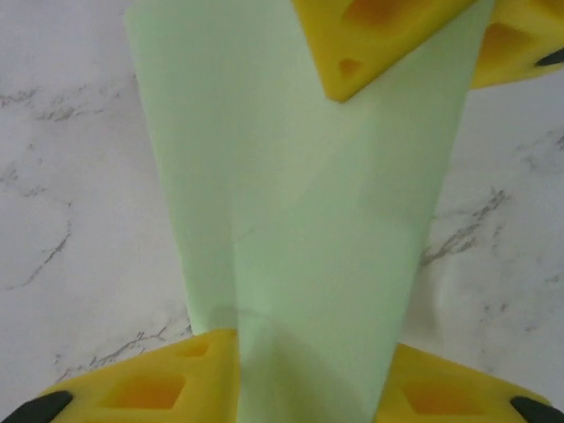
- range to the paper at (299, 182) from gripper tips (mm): 40
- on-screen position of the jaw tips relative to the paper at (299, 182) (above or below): below
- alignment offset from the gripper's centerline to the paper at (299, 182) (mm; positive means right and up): (1, 39)
